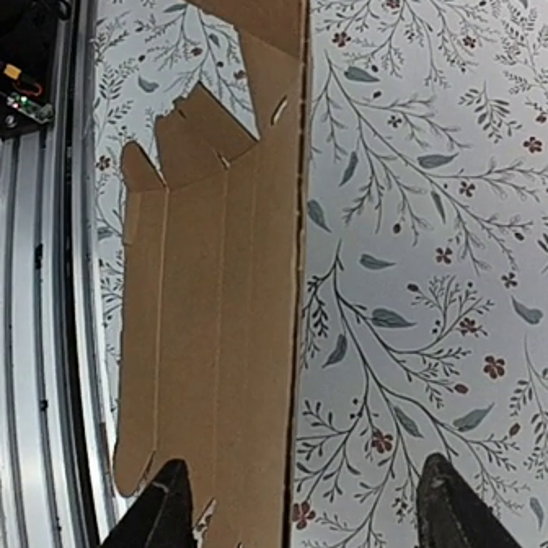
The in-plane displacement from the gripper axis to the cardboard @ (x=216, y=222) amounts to 4.2 cm left and 4.8 cm down.
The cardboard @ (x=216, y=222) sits 20.7 cm from the gripper's fingertips.
